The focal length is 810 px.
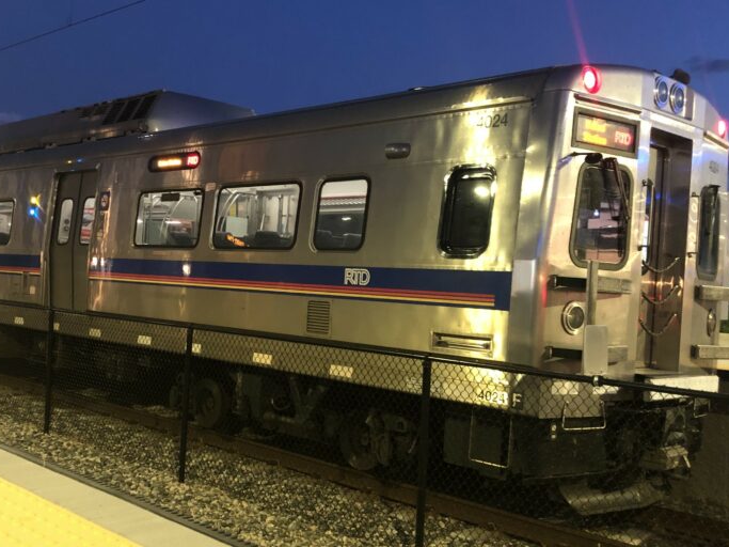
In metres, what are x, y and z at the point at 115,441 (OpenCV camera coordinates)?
(-2.54, 1.72, 8.11)

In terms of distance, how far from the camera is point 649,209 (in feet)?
23.1

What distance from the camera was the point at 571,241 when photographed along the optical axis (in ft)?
19.6

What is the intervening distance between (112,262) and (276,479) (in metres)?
3.84

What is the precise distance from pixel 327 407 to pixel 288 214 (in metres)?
1.82

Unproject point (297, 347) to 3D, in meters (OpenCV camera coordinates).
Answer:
(-0.61, 0.67, 7.26)

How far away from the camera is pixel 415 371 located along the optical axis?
20.7 feet

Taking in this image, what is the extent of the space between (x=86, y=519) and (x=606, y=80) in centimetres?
476

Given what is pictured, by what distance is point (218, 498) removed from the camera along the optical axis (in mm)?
6098

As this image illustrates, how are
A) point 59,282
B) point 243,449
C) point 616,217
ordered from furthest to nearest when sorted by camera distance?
point 59,282, point 243,449, point 616,217

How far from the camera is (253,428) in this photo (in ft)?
29.5

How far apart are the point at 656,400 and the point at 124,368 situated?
6.11m

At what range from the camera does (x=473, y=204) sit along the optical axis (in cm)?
622

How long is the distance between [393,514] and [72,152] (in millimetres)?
6839

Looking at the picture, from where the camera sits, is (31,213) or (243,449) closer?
(243,449)

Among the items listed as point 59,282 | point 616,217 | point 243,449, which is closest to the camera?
point 616,217

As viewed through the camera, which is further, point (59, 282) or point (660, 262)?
point (59, 282)

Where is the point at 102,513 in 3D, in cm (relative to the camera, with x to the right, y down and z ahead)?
(-167, 153, 505)

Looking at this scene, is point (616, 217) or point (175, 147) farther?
point (175, 147)

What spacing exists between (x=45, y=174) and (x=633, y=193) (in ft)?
25.6

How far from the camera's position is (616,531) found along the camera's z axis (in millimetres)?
6220

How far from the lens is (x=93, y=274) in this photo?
979cm

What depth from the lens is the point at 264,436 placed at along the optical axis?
874 cm
